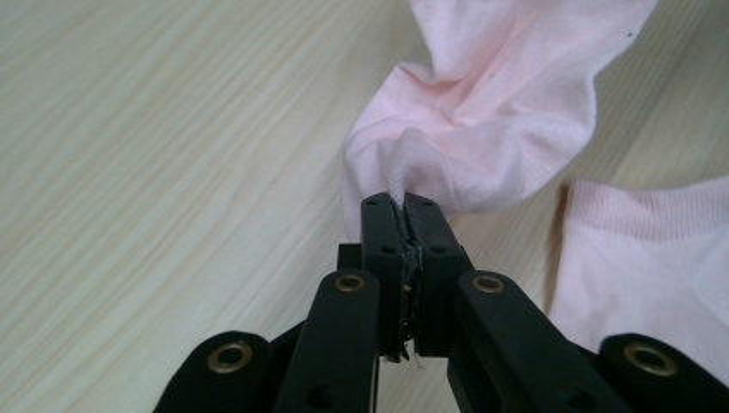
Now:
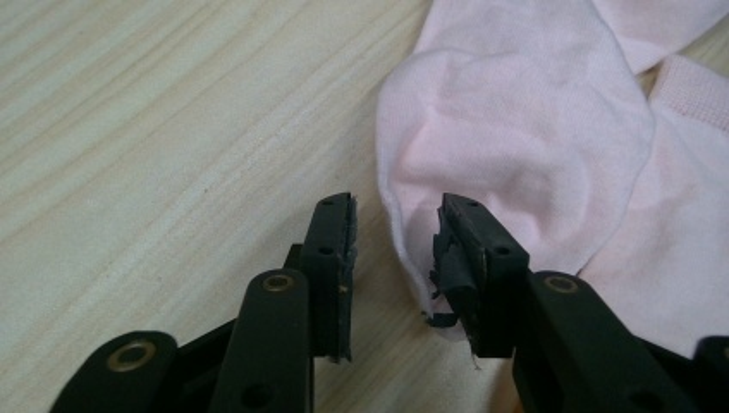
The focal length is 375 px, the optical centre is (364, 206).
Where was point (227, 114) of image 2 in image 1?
[216, 284]
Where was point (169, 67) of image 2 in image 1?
[171, 252]
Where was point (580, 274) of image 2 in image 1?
hidden
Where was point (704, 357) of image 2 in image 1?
on the gripper
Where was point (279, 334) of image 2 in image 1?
on the gripper
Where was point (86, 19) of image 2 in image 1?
[112, 223]
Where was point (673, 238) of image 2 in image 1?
hidden
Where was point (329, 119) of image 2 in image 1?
[296, 277]
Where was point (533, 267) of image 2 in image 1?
hidden
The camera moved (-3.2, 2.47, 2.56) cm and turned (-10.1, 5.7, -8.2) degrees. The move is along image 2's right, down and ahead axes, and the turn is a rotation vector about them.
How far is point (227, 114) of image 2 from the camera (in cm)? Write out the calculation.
Same point in image 1: (216, 284)
Lens distortion: small
Without the rotation = (216, 284) rotated by (10.1, -5.7, 8.2) degrees = (169, 194)
Disparity in y = 194 - 114 = 80 px
Pixels from centre = 194 - 206 = -12 px
Depth = (focal length · move down - pixels from centre · move ahead) / disparity = (375 · 2.47 - (-12) · 2.56) / 80 = (926.25 - (-30.72)) / 80 = 956.97 / 80 = 12.0 cm
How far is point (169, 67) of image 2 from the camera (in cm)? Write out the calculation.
Same point in image 1: (171, 252)
Lens distortion: small
Without the rotation = (171, 252) rotated by (10.1, -5.7, 8.2) degrees = (121, 154)
Disparity in y = 154 - 67 = 87 px
Pixels from centre = 154 - 206 = -52 px
Depth = (focal length · move down - pixels from centre · move ahead) / disparity = (375 · 2.47 - (-52) · 2.56) / 87 = (926.25 - (-133.12)) / 87 = 1059.37 / 87 = 12.2 cm
